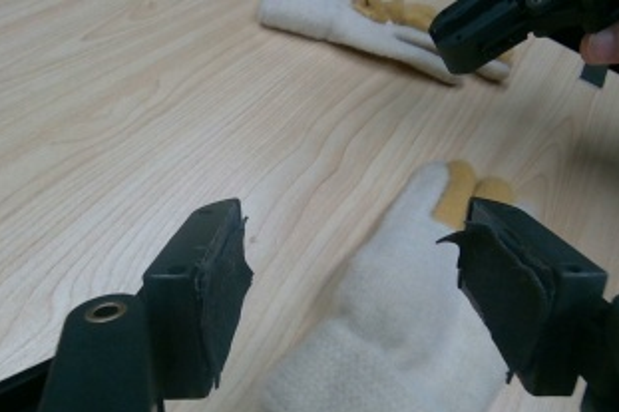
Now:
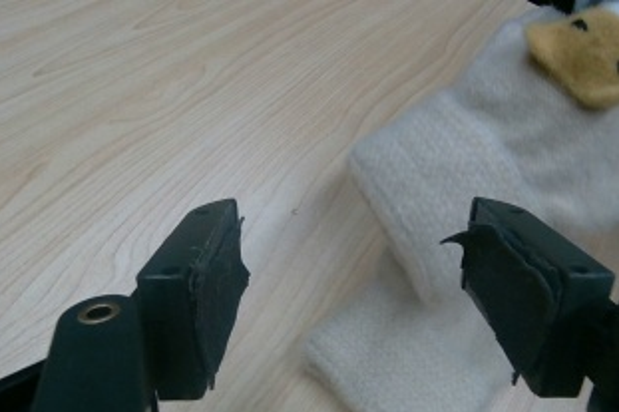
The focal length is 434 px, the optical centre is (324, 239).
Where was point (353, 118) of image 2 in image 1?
[317, 136]
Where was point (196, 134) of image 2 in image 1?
[147, 156]
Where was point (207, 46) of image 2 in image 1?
[162, 60]
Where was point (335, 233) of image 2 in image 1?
[296, 262]
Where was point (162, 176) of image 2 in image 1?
[108, 203]
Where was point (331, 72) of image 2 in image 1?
[294, 87]
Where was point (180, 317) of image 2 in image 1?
on the gripper
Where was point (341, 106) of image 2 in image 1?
[304, 123]
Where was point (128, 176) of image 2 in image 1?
[70, 204]
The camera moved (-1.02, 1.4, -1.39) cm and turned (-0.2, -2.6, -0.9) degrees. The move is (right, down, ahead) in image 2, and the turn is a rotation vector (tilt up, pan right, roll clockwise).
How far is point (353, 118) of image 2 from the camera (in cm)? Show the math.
In image 1: (317, 136)
Lens distortion: small
Corrected for the turn = (317, 136) rotated by (0.2, 2.6, 0.9) degrees = (338, 134)
Parallax in y = 134 - 118 = 16 px
Pixels from centre = 134 - 239 = -105 px
Depth = (focal length * move down - pixels from centre * move ahead) / parallax = (434 * 1.4 - (-105) * (-1.39)) / 16 = (607.6 - 145.95) / 16 = 461.65 / 16 = 28.9 cm
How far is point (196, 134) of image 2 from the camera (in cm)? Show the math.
In image 1: (147, 156)
Lens distortion: small
Corrected for the turn = (147, 156) rotated by (0.2, 2.6, 0.9) degrees = (171, 153)
Parallax in x = 171 - 196 = -25 px
Pixels from centre = 171 - 324 = -153 px
Depth = (focal length * move right - pixels from centre * move ahead) / parallax = (434 * (-1.02) - (-153) * (-1.39)) / (-25) = (-442.68 - 212.67) / (-25) = -655.35 / (-25) = 26.2 cm
